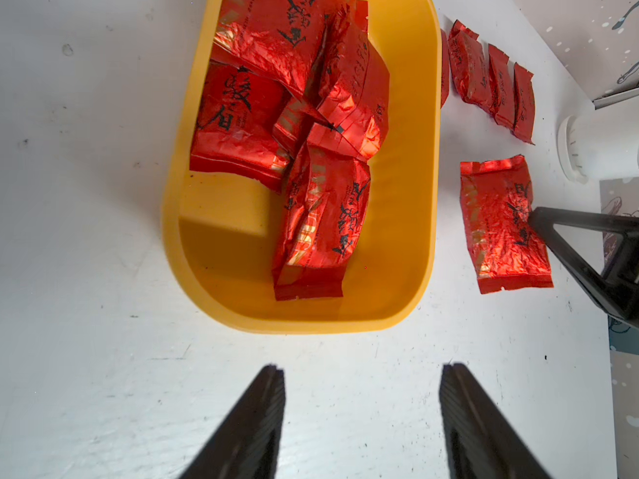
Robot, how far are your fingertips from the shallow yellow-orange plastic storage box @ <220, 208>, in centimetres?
14.1 cm.
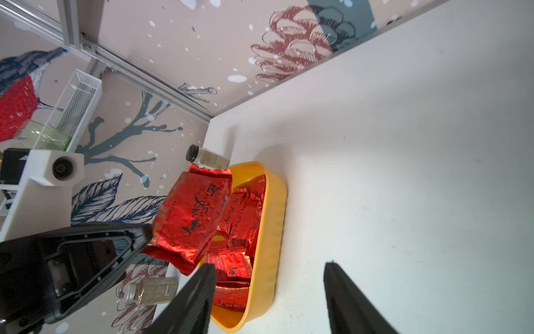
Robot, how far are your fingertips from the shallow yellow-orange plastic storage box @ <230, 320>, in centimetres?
26.3 cm.
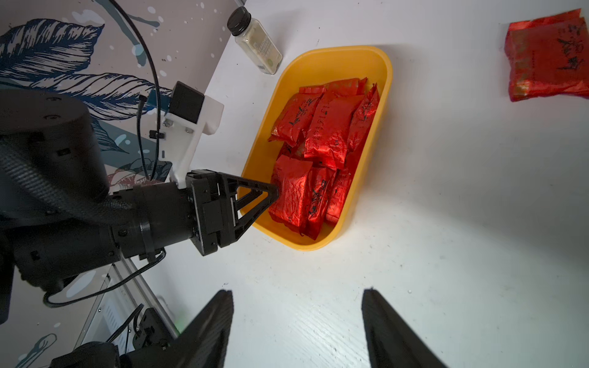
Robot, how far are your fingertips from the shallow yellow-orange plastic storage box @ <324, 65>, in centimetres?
29.1 cm.
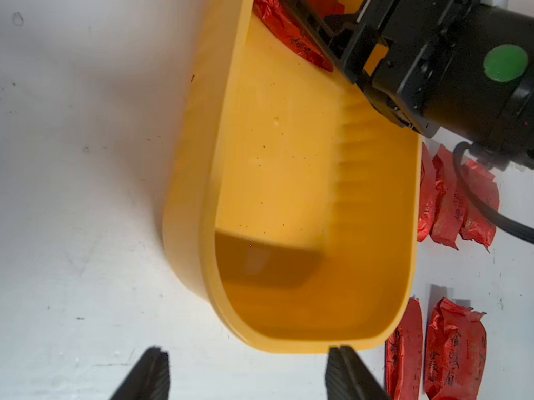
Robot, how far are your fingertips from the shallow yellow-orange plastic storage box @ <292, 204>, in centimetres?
15.0 cm.
